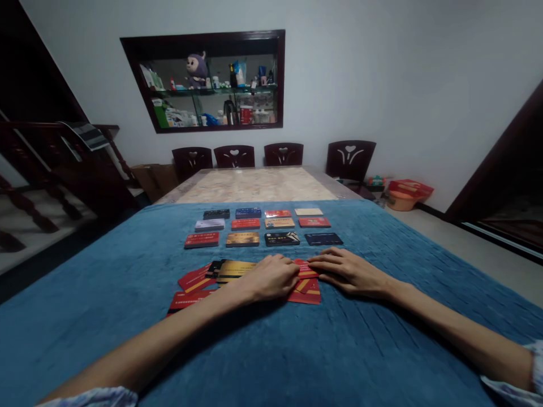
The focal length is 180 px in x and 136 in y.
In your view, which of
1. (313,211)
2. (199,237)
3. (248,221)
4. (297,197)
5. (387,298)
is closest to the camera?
(387,298)

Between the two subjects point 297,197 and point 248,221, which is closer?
point 248,221

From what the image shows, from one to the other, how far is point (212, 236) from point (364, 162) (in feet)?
6.012

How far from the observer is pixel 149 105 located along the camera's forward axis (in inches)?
62.72

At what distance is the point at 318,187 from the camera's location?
935 millimetres

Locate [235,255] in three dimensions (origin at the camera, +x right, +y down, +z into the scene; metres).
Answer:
(-0.087, 0.166, 0.422)

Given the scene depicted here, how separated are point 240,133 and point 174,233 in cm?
173.8

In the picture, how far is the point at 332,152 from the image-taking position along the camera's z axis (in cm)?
190.7

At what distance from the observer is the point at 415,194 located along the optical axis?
2018 mm

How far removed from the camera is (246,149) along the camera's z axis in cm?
183.2

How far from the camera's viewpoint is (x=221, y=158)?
1850mm

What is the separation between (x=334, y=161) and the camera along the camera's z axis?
1.949m

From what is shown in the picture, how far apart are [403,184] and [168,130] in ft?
8.691

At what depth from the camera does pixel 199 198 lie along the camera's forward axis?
2.647ft

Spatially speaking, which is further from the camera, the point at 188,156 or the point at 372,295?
the point at 188,156

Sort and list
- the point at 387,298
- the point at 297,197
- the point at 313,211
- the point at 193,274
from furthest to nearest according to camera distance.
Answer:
1. the point at 297,197
2. the point at 313,211
3. the point at 193,274
4. the point at 387,298

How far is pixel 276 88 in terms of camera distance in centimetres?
167.4

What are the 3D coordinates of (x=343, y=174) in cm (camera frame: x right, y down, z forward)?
(76.2, -40.3, 196.8)

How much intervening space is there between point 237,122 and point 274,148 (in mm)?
527

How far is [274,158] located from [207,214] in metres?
1.505

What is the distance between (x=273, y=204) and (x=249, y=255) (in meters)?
0.334

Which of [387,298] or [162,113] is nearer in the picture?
[387,298]

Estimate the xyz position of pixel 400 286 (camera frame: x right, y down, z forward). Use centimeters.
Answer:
(20.8, 17.9, 30.8)
